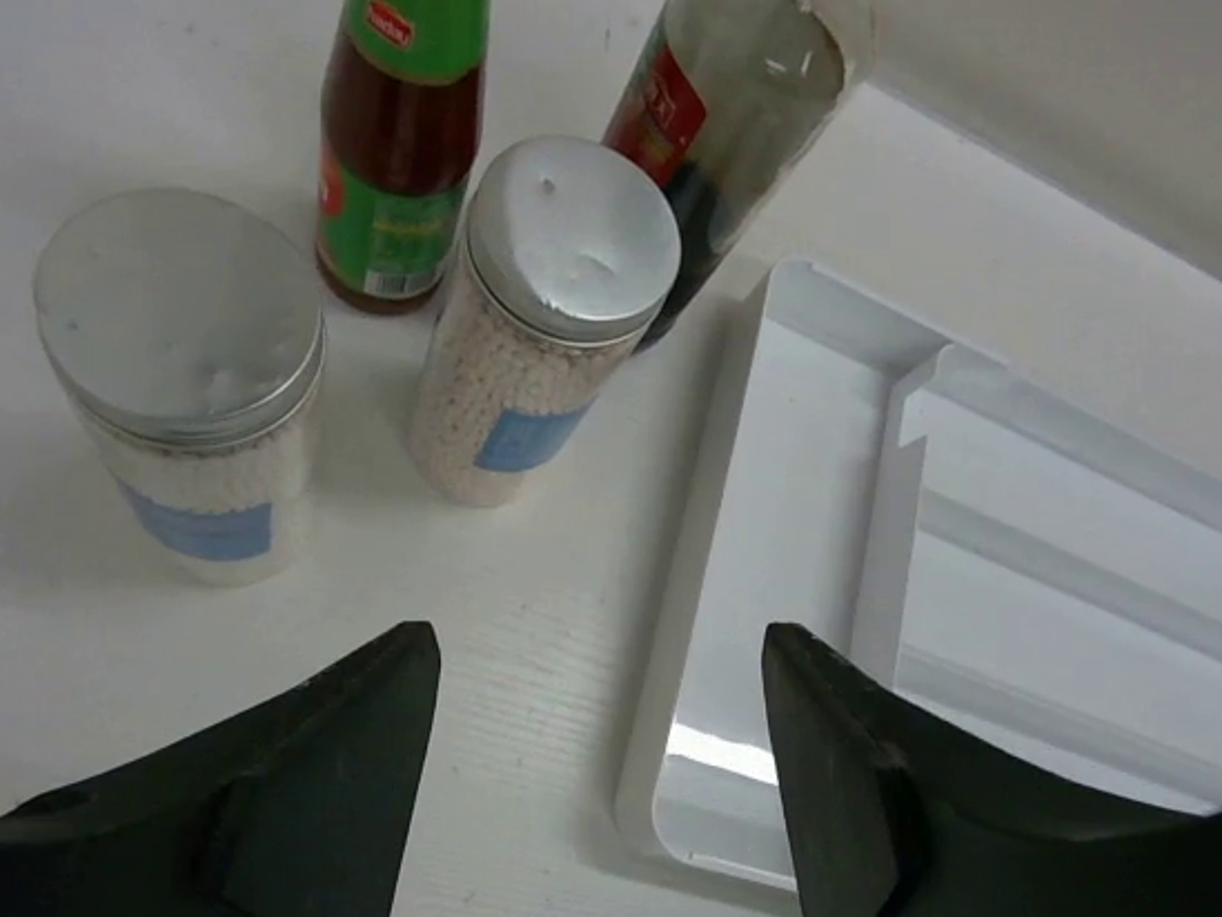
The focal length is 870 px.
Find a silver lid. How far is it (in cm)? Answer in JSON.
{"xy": [575, 239], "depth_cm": 22.9}
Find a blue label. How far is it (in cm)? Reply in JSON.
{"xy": [208, 535], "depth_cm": 25.4}
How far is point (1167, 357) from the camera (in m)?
0.540
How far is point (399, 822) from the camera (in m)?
0.129
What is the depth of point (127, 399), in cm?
18.2
